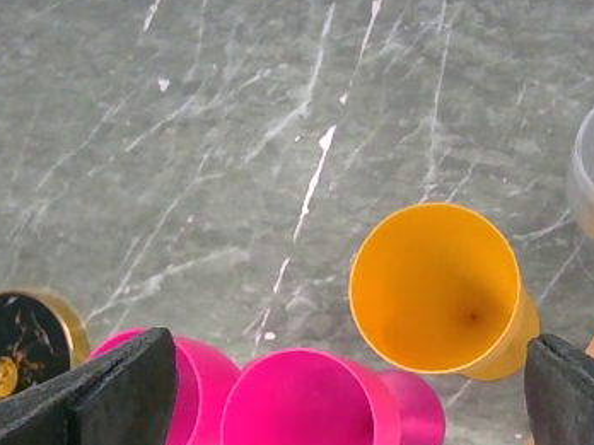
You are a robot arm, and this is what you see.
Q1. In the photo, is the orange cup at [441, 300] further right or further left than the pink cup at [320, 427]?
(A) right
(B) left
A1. A

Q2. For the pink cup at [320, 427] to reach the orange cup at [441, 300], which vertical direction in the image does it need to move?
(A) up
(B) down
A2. A

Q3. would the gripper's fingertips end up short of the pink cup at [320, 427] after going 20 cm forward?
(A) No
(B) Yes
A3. A

